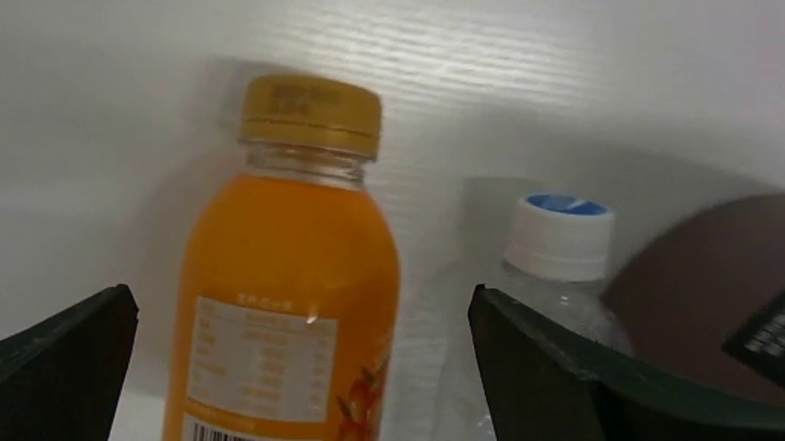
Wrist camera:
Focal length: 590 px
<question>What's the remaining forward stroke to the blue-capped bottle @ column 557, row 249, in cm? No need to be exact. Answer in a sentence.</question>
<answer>Measured along the approach axis, the fingertips are short of the blue-capped bottle @ column 557, row 249 by 3 cm.</answer>
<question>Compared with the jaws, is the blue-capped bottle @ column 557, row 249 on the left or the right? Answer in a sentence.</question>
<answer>With the gripper as reference, the blue-capped bottle @ column 557, row 249 sits to the right.</answer>
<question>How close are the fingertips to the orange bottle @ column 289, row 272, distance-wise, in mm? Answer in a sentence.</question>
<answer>The straight-line distance between the gripper tips and the orange bottle @ column 289, row 272 is 8 mm.</answer>
